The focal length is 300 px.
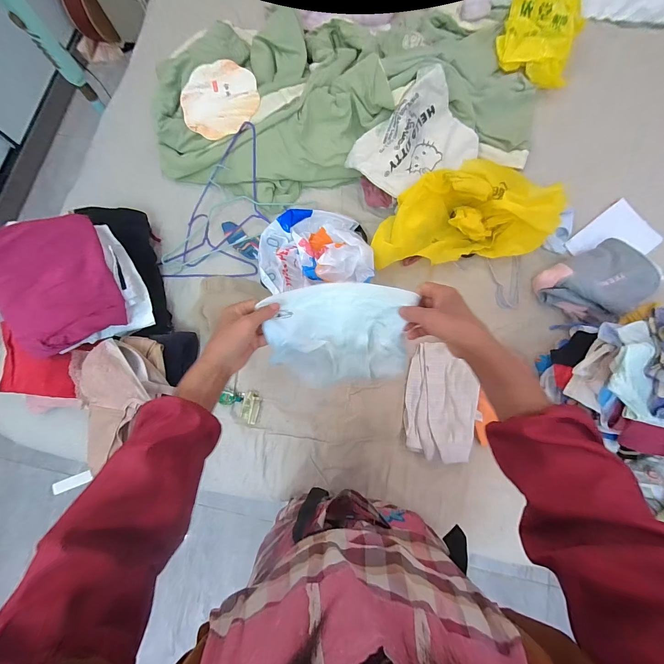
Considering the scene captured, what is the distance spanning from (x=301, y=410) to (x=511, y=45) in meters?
1.170

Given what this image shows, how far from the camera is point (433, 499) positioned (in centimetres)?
65.6

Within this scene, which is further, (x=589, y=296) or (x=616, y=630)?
(x=589, y=296)

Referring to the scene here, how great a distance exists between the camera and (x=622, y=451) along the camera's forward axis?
579 millimetres

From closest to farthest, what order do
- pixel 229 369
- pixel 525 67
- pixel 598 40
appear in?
1. pixel 229 369
2. pixel 525 67
3. pixel 598 40

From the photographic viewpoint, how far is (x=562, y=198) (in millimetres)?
644

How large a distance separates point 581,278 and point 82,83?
1.914 meters

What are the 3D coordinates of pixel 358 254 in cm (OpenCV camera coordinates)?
(6.0, -17.6, 68.2)

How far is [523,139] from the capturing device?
2.616ft

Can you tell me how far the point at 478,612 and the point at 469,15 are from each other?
1.382 metres

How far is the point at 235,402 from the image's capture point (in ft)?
2.345

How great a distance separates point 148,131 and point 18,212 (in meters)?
1.201

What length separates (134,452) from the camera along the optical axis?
31.2 cm

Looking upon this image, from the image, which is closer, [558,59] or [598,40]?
[558,59]

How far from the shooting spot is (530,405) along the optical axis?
312 millimetres

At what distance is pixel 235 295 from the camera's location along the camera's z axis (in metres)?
0.735

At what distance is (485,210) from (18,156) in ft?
7.649

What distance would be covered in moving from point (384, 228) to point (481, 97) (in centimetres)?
49.8

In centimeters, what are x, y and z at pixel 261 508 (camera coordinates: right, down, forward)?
(-30.0, 74.9, 128.0)

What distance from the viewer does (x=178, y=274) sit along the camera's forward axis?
31.43 inches

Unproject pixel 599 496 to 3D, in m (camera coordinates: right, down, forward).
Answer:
(0.224, 0.138, 0.252)

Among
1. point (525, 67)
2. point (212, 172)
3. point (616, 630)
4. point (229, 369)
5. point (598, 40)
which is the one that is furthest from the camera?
point (598, 40)

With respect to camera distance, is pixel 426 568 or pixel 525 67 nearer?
pixel 426 568
